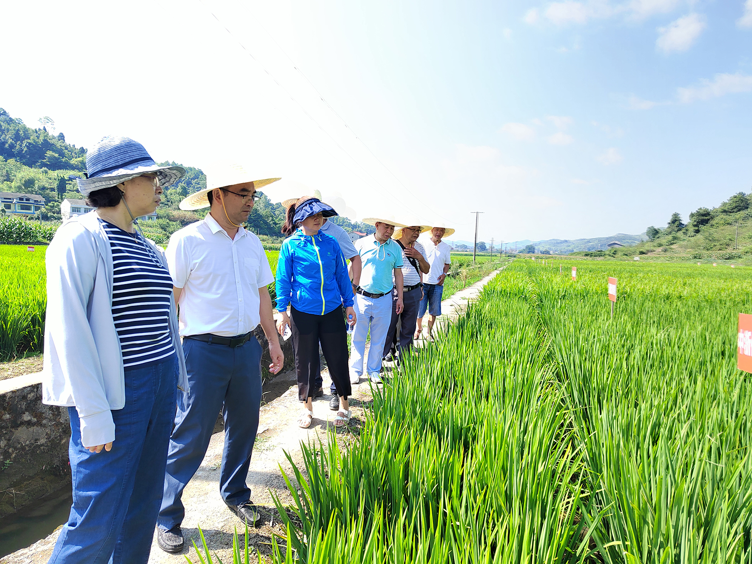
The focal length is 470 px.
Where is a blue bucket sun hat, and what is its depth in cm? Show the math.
Location: (122, 164)
Edge pixels: (87, 165), (184, 168)
Apparent size = sqrt((184 - 87)^2 + (168 - 165)^2) = 97 px
Actual size: about 36.5 cm
Depth = focal length * actual size / apparent size = 470 * 36.5 / 97 = 176.9 cm
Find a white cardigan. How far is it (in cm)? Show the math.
Location: (87, 329)
Edge pixels: (78, 216), (96, 443)
Apparent size = sqrt((96 - 78)^2 + (443 - 216)^2) = 228 px
Actual size: about 77.3 cm
Depth = focal length * actual size / apparent size = 470 * 77.3 / 228 = 159.3 cm
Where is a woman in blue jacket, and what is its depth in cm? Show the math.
Location: (315, 302)
Edge pixels: (304, 196), (338, 426)
Apparent size = sqrt((338 - 304)^2 + (426 - 196)^2) = 232 px
Actual size: about 166.1 cm
Depth = focal length * actual size / apparent size = 470 * 166.1 / 232 = 336.5 cm
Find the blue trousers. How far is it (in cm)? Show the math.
Location: (199, 418)
Edge pixels: (179, 523), (252, 337)
Apparent size = sqrt((252 - 179)^2 + (523 - 337)^2) = 200 px
Actual size: about 100.2 cm
Depth = focal length * actual size / apparent size = 470 * 100.2 / 200 = 235.5 cm
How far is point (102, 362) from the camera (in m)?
1.65
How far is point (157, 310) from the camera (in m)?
1.86
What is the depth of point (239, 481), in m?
2.45
